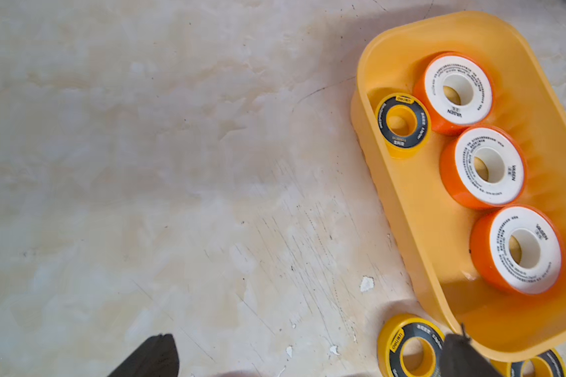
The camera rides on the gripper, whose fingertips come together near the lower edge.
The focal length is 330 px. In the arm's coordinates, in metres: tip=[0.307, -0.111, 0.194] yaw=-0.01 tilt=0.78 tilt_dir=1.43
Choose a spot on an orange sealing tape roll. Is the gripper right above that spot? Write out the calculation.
Orange sealing tape roll: at (481, 161)
Going straight down, the gripper lands at: (271, 307)
Offset right in the image ≈ 0.195 m
Offset up in the image ≈ 0.120 m
Image right, in the arm's axes = (cos(yaw), sin(yaw)) = (cos(-0.01), sin(-0.01)) = (1.000, -0.010)
Image up, in the arm's axes = (-sin(yaw), cos(yaw)) = (0.010, 1.000)
Move = offset right × image right + offset up × image up = 0.195 × (1.000, -0.010) + 0.120 × (0.010, 1.000) = (0.196, 0.118) m
Goal = tip + move = (0.307, -0.111) + (0.196, 0.118) = (0.503, 0.007) m
Distance to move = √(0.196² + 0.118²) = 0.229 m
Lined up (within 0.02 m)? 0.229 ≥ 0.02, so no
